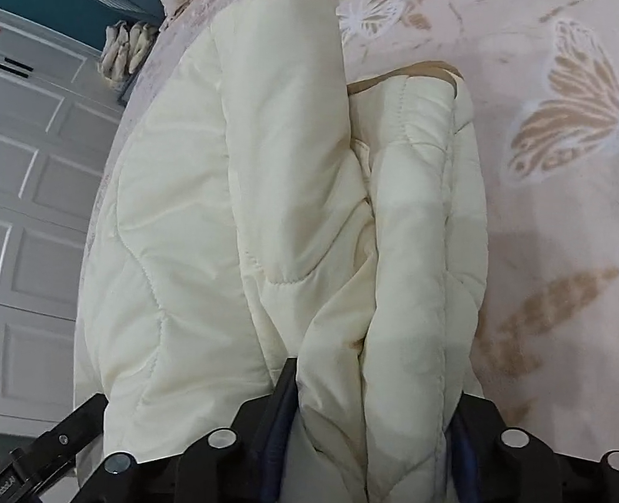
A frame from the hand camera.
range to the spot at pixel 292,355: 10.8 centimeters
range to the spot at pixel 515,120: 14.2 centimeters
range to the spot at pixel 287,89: 10.4 centimeters
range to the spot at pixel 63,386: 108.2 centimeters
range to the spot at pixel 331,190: 10.6 centimeters
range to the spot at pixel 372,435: 8.4 centimeters
